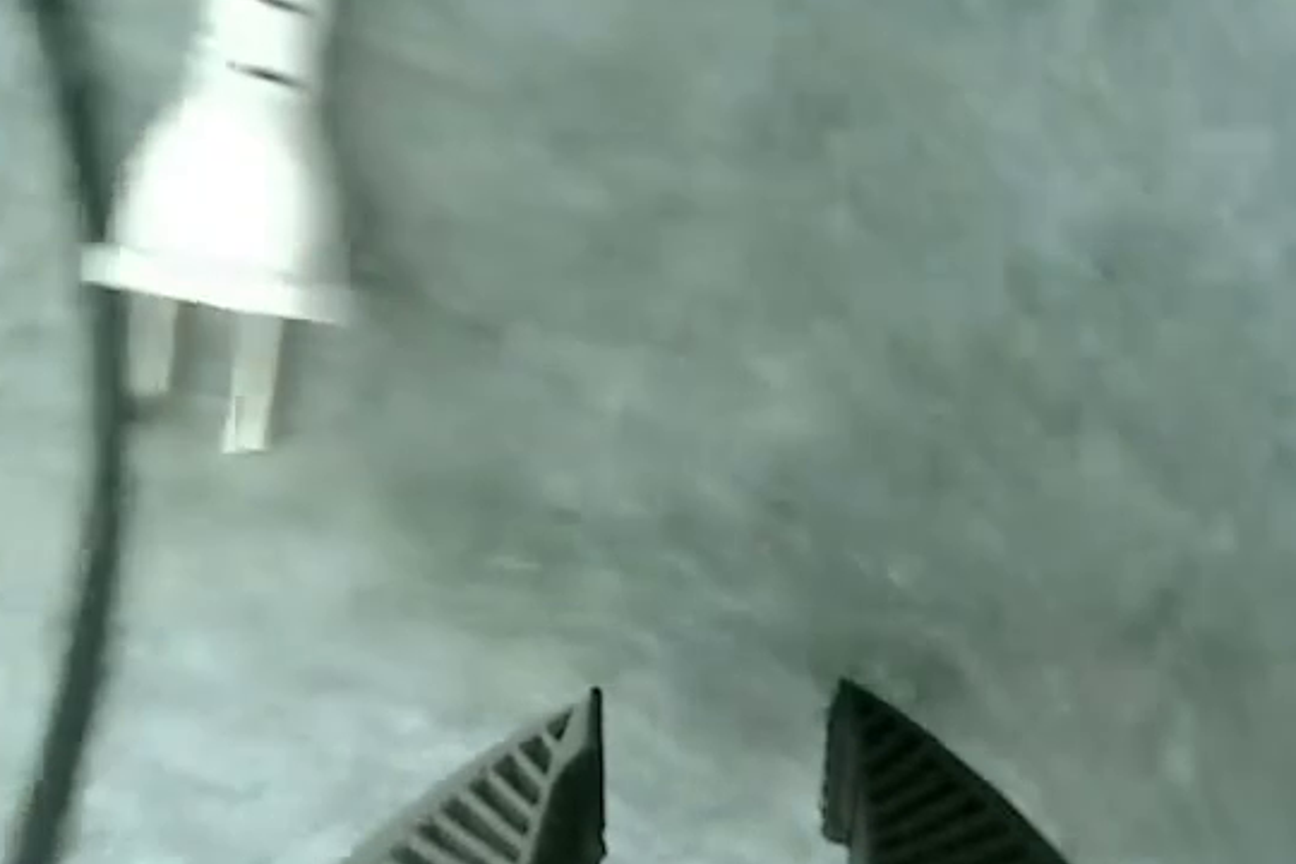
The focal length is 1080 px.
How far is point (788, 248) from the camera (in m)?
0.12
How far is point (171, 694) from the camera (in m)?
0.14
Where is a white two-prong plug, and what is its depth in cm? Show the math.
Pixel: (224, 224)
Opposite edges: (116, 212), (337, 212)
Apparent span = 337 - 116 = 221 px
True span ~ 2.2 cm
Depth = focal length * true span / apparent span = 1080 * 2.2 / 221 = 10.8 cm
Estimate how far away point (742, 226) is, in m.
0.12
